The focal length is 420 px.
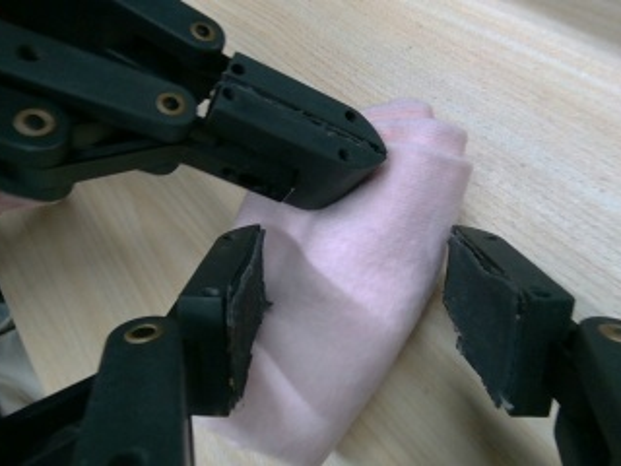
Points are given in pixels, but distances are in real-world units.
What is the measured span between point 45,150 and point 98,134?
0.012 meters

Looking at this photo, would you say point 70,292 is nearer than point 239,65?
No

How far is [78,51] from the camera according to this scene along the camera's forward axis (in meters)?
0.072

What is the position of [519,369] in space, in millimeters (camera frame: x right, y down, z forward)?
(32, 21, 63)

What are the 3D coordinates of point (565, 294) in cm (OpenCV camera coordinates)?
(3.9, 0.9, 6.3)

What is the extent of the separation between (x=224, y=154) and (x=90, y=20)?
38 millimetres

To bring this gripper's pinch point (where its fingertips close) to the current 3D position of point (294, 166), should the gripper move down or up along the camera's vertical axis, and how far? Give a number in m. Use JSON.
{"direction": "up", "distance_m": 0.021}

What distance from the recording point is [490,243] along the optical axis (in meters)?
0.082

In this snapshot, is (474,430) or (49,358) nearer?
(474,430)

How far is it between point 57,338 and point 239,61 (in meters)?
0.124

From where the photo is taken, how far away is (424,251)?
8.9 cm

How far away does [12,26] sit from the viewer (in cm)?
6.8

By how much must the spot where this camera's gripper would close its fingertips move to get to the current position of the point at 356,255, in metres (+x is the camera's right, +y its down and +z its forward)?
(-0.001, -0.001, -0.016)

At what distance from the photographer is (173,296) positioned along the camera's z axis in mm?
142

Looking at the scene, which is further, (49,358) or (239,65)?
(49,358)

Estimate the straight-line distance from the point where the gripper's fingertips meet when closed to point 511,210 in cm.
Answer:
4.7

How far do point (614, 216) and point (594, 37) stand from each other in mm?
59

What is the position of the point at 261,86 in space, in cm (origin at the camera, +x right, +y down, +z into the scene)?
(-1.0, -3.0, 8.7)

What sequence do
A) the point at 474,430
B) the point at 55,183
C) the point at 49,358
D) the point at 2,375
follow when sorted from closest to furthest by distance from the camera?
1. the point at 55,183
2. the point at 474,430
3. the point at 49,358
4. the point at 2,375

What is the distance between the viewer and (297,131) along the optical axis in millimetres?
87

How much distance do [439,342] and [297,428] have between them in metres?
0.047

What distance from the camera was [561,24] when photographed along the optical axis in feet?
0.431

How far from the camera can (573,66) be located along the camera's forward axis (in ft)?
0.411

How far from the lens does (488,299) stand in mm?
72

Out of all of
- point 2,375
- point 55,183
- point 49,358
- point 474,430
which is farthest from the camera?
point 2,375

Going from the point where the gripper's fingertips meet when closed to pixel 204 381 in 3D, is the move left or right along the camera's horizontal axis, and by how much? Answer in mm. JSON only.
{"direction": "left", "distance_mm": 28}
